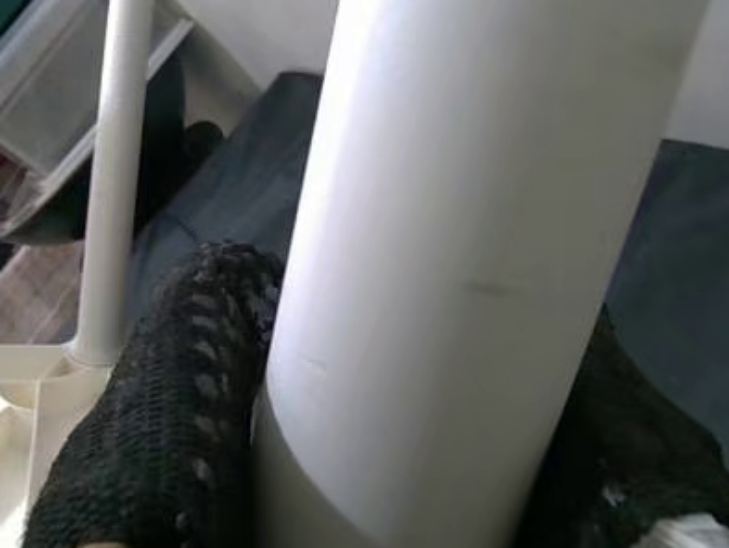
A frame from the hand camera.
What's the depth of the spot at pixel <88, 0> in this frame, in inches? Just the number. 33.2
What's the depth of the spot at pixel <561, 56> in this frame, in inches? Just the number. 2.2
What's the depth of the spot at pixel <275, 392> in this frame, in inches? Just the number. 2.7
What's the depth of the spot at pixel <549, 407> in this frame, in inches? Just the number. 2.6
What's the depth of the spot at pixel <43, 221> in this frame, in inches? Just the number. 36.5
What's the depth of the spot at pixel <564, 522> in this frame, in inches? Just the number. 2.6
